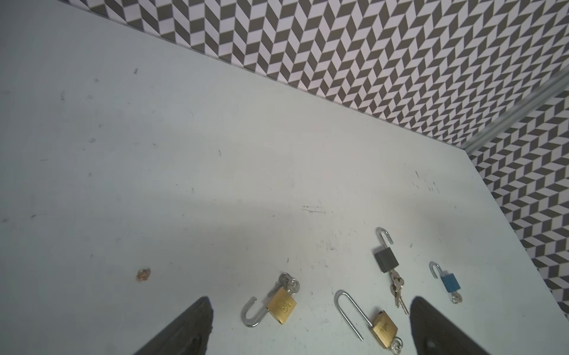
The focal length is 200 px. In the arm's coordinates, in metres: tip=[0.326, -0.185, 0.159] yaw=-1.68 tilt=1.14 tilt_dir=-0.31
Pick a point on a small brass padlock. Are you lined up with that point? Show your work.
Small brass padlock: pixel (281, 305)
Where the gripper would land if it went straight down: (249, 332)
Gap right in the picture ≈ 0.030 m
Gap up in the picture ≈ 0.023 m
Picture right, in the arm's axes = (cos(yaw), sin(yaw)) = (cos(-1.68), sin(-1.68)) = (-0.109, -0.994)
Picture up, in the arm's axes = (-sin(yaw), cos(yaw)) = (0.994, -0.109)
Move = gap right × picture right + gap up × picture up = 0.030 × (-0.109, -0.994) + 0.023 × (0.994, -0.109) = (0.020, -0.032) m
Target = tip + move = (0.326, -0.185) + (0.020, -0.032) = (0.346, -0.217) m
Distance to move = √(0.020² + (-0.032)²) = 0.038 m
Lined up (within 0.02 m)? 0.038 ≥ 0.02, so no
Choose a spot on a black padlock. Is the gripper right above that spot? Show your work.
Black padlock: pixel (386, 259)
Where the gripper would land if it went straight down: (249, 332)
Gap right in the picture ≈ 0.189 m
Gap up in the picture ≈ 0.091 m
Picture right, in the arm's axes = (cos(yaw), sin(yaw)) = (cos(-1.68), sin(-1.68)) = (-0.109, -0.994)
Picture up, in the arm's axes = (-sin(yaw), cos(yaw)) = (0.994, -0.109)
Move = gap right × picture right + gap up × picture up = 0.189 × (-0.109, -0.994) + 0.091 × (0.994, -0.109) = (0.070, -0.198) m
Target = tip + move = (0.326, -0.185) + (0.070, -0.198) = (0.396, -0.383) m
Distance to move = √(0.070² + (-0.198)²) = 0.210 m
Lined up (within 0.02 m)? 0.210 ≥ 0.02, so no
